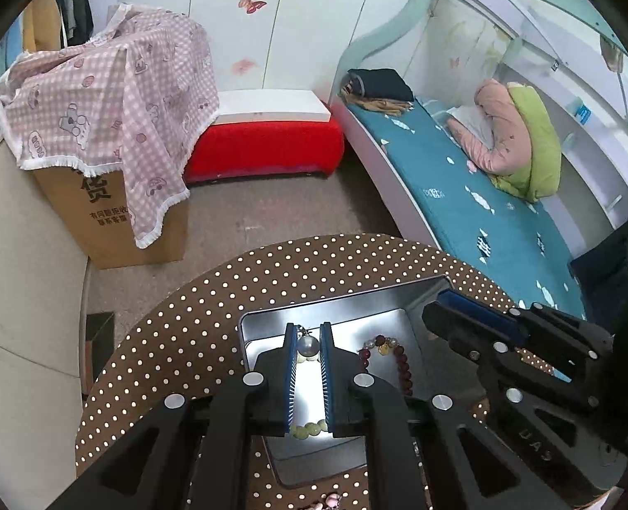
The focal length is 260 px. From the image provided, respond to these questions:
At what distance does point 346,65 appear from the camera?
1.092 meters

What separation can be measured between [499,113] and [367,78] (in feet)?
2.329

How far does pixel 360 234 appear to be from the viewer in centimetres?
26.1

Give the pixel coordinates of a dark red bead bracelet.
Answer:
[404,366]

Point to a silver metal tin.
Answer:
[268,324]

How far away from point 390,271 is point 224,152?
1.030 m

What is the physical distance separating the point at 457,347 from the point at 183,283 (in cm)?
101.9

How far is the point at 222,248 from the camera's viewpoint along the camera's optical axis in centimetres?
104.5

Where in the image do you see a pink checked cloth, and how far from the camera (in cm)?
(115,126), 39.5 cm

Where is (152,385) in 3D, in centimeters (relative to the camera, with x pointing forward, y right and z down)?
(14.6, -12.2, 9.7)

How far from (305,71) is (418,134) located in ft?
2.225

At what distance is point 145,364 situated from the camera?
0.153 m

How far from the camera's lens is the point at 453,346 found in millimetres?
108

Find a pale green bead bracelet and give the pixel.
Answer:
(309, 429)

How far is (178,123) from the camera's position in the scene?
2.334 ft

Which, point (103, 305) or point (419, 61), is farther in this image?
point (419, 61)

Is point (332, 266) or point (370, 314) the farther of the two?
point (332, 266)

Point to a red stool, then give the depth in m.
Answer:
(264, 149), 1.089 m

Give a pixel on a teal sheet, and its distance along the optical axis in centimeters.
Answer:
[475, 196], 91.4 centimeters

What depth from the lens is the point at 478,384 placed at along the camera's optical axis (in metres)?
0.132

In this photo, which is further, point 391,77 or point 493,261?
point 391,77

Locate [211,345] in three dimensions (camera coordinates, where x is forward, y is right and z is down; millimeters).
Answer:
(176, -79, 69)

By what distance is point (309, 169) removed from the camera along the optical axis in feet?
4.234
